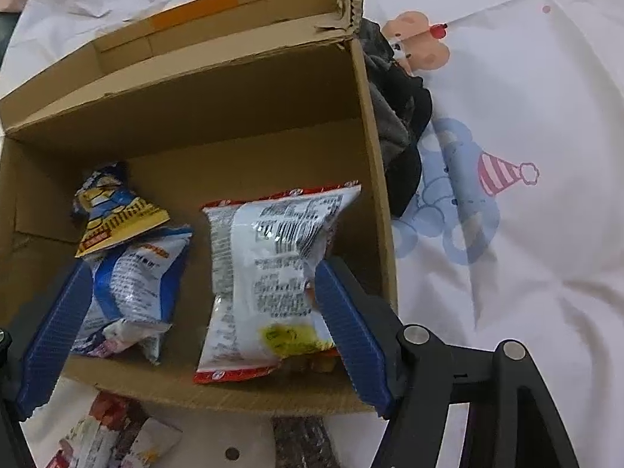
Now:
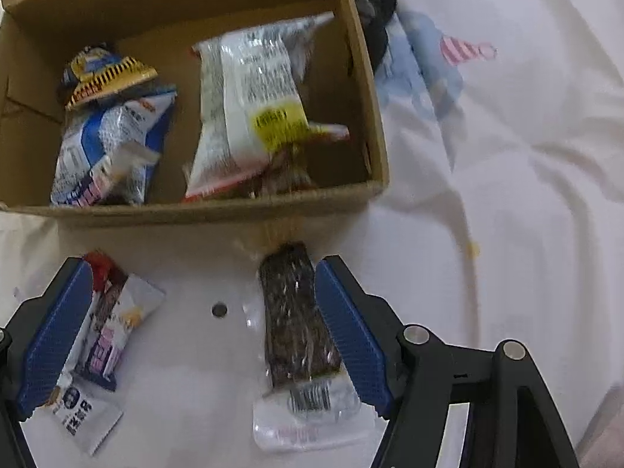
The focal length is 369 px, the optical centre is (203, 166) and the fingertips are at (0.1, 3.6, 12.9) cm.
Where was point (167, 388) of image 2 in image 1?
out of view
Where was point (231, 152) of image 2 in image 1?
[240, 352]
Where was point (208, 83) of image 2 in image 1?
[219, 266]
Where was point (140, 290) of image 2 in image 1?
[157, 431]
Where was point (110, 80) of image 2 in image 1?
[120, 225]
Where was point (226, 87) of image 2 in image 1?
[236, 286]
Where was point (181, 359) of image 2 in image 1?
out of view
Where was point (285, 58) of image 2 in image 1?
[298, 271]
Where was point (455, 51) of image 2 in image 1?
[493, 175]
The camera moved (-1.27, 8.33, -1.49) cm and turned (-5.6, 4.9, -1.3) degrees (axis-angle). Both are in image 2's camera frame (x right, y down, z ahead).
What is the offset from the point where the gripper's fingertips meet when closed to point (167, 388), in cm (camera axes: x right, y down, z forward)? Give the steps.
Same point in image 1: out of view, so can't triangulate
Estimated depth: about 21.1 cm
Right of the camera: about -2.4 cm
Down from the camera: about 14.6 cm
From the fingertips = (right, down, depth) - fingertips = (-2.4, 14.6, 21.1) - (0.1, 3.6, 12.9) = (-2.5, 11.0, 8.2) cm
Between the fingers? no
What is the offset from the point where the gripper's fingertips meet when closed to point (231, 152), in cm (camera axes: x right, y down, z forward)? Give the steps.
Same point in image 1: (240, 352)
Lens distortion: too large to triangulate
Estimated depth: about 19.1 cm
Right of the camera = (x - centre x) * depth / focal length = (231 - 203) * 19.1 / 369 = 1.4 cm
Down from the camera = (y - centre y) * depth / focal length = (152 - 166) * 19.1 / 369 = -0.7 cm
From the fingertips = (right, down, depth) - fingertips = (1.4, -0.7, 19.1) - (0.1, 3.6, 12.9) = (1.3, -4.3, 6.2) cm
Between the fingers? no
